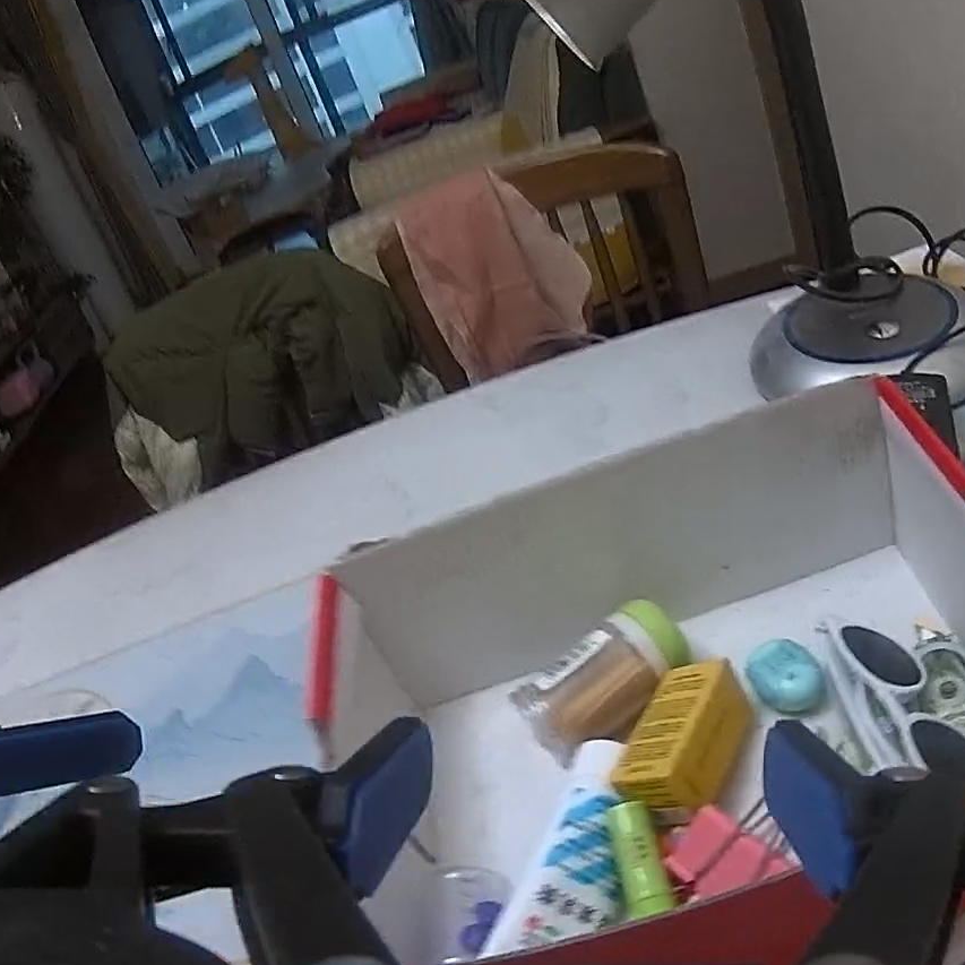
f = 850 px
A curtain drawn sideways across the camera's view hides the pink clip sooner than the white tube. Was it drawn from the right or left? right
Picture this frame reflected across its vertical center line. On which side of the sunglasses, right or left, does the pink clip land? right
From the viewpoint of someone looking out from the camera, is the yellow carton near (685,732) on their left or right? right
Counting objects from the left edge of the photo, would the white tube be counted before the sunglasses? yes
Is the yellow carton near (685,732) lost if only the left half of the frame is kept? yes
